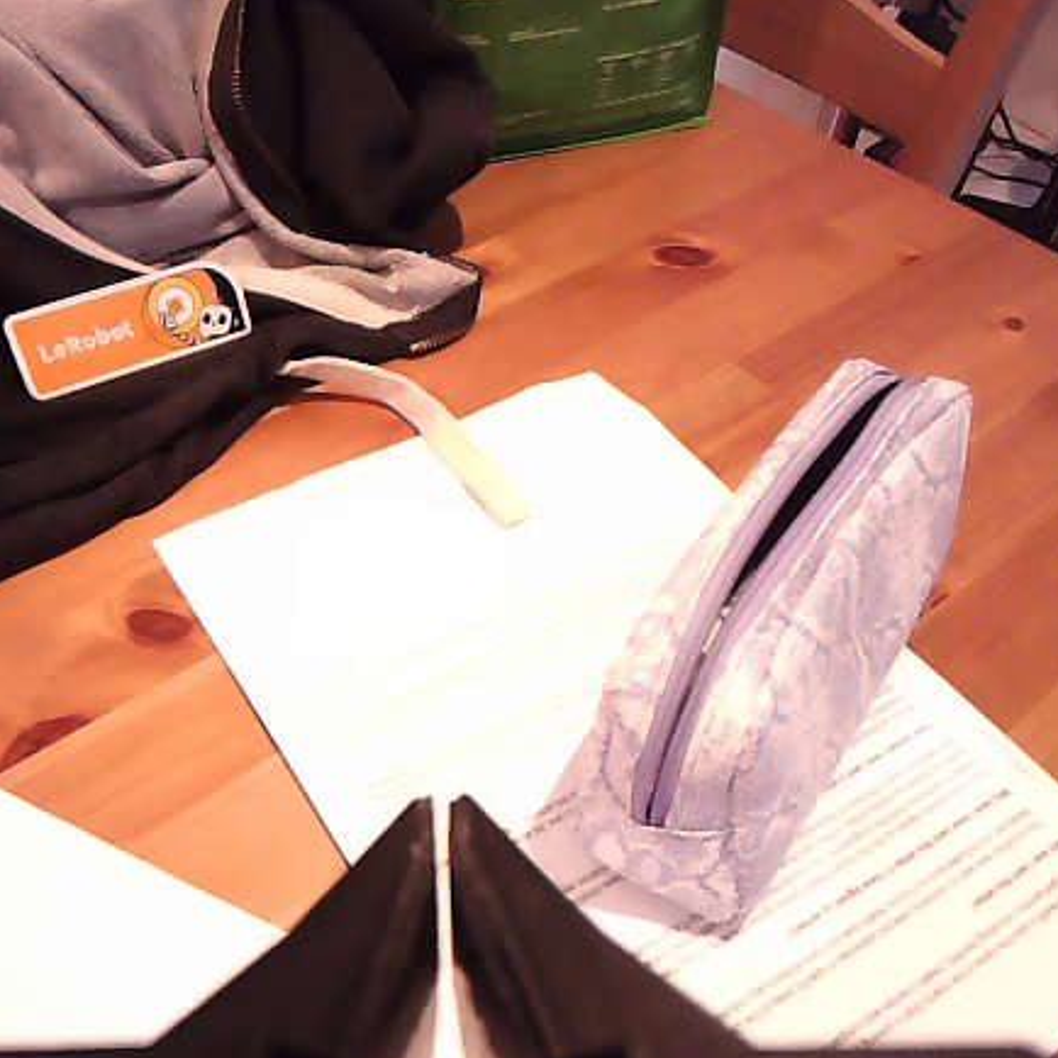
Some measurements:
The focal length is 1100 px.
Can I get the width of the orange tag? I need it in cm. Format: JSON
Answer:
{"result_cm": 3.6}
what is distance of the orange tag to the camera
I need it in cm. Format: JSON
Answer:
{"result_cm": 46.6}
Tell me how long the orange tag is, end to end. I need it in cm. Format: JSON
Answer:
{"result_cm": 10.1}
